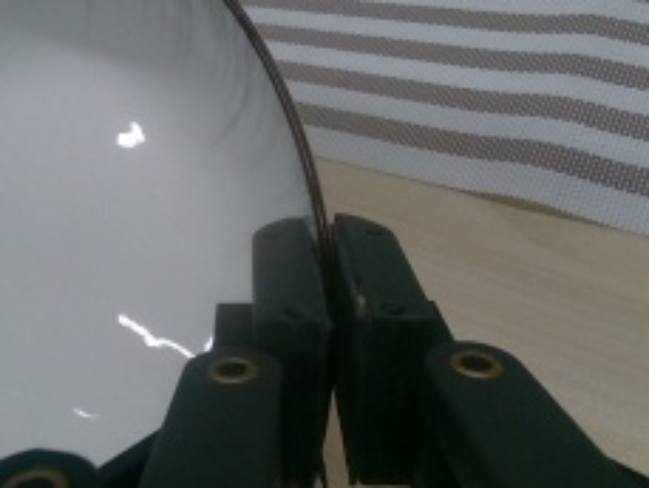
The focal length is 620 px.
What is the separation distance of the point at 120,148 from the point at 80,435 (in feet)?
0.27

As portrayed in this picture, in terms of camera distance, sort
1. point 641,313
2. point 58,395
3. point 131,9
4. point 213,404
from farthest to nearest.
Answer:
1. point 641,313
2. point 58,395
3. point 131,9
4. point 213,404

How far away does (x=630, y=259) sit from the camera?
0.21 meters

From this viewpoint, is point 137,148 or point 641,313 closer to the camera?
point 137,148

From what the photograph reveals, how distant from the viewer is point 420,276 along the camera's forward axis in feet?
0.72

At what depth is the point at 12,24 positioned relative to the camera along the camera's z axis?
0.16 metres

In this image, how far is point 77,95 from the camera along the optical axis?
0.16m

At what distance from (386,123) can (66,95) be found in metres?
0.14

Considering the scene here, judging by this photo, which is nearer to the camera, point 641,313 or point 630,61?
point 641,313

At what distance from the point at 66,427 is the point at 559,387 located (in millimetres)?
144

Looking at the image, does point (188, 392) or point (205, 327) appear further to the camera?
point (205, 327)

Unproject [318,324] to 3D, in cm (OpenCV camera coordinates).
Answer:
(-0.1, 1.0, 7.8)

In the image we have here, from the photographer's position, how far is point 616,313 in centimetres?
19.9

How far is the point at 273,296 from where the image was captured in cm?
8.3

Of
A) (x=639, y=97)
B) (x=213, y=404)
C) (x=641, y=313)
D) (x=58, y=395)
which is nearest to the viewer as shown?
(x=213, y=404)

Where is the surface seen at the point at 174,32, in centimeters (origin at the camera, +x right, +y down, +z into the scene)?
(-3.6, -5.1, 14.3)

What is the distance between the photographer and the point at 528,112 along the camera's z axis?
0.24 metres

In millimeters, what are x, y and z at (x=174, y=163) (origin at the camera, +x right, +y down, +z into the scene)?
(-39, -21, 157)

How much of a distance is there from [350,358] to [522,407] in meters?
0.02

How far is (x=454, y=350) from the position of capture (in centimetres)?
7.5

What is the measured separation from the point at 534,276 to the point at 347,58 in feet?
0.44

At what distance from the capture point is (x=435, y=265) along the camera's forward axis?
22.2cm

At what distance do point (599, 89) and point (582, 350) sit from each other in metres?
0.10
